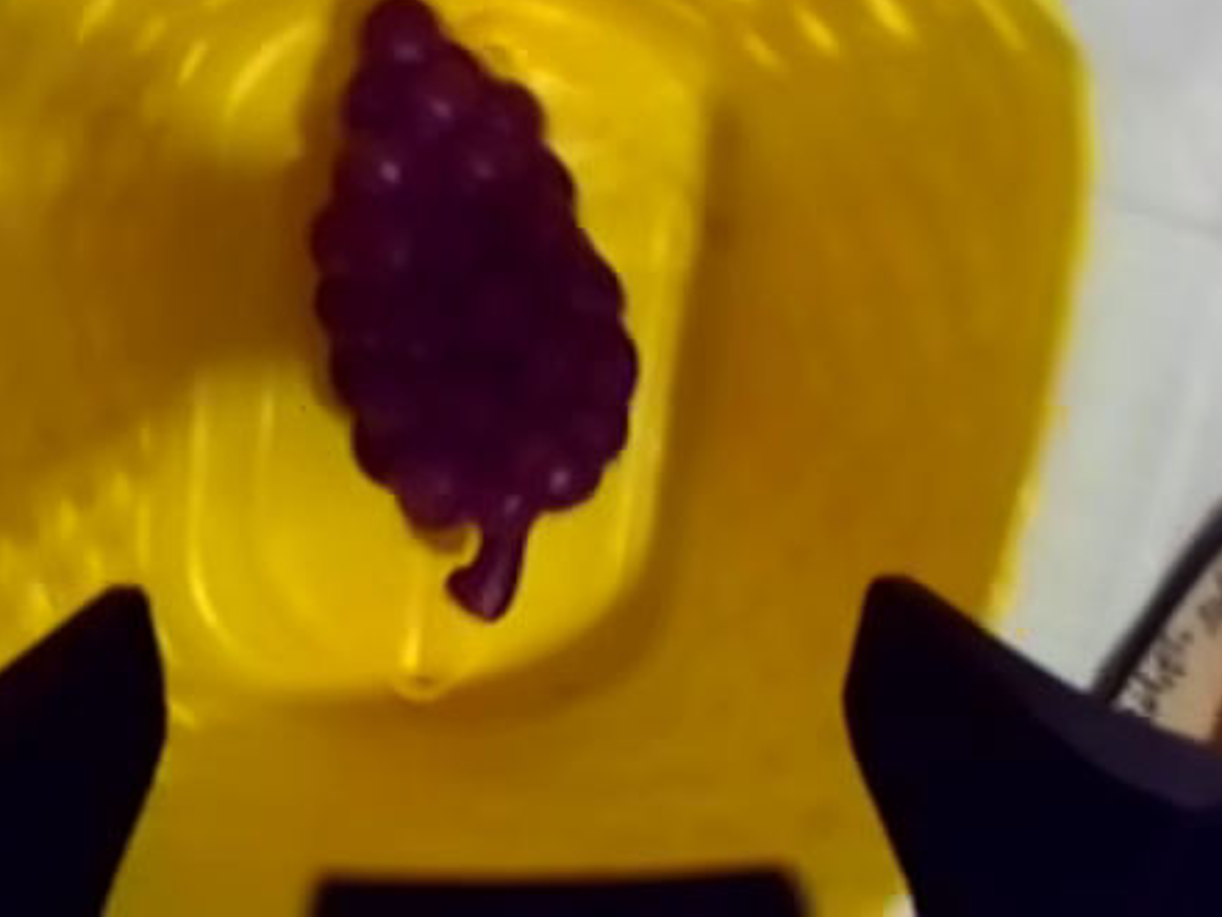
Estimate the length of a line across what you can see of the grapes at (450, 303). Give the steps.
True size ≈ 6.7 cm
Opposite edges: (329, 359), (589, 241)
Size in pixels = sqrt((589 - 329)^2 + (359 - 241)^2) = 286 px
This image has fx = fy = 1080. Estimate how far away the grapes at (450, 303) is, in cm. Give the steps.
Depth = focal length * true size / size in pixels = 1080 * 6.7 / 286 = 25.3 cm
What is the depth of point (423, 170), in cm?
23.8
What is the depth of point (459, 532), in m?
0.277
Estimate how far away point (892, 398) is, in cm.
20.5
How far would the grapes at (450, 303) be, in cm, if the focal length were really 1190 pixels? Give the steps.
Depth = focal length * true size / size in pixels = 1190 * 6.7 / 286 = 27.9 cm
